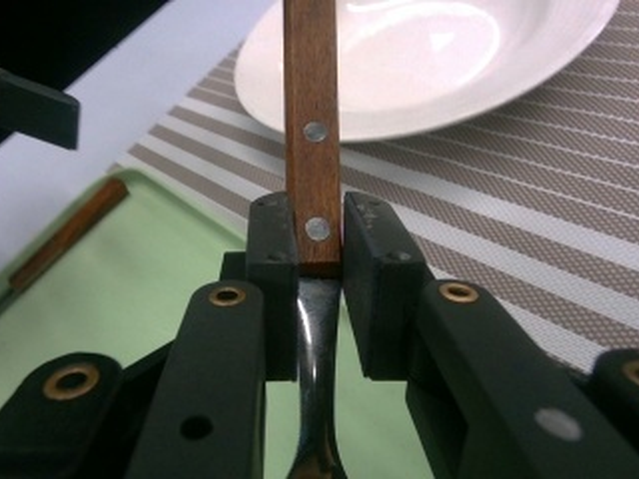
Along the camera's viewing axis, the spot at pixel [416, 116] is 206 mm out.
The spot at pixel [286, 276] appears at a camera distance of 77 mm.
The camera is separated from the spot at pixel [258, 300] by 72 mm.
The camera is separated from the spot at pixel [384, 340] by 84 mm.
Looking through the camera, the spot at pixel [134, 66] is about 419 mm away.
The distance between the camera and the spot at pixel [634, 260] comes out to 174 mm.
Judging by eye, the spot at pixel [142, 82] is 393 mm from the camera.
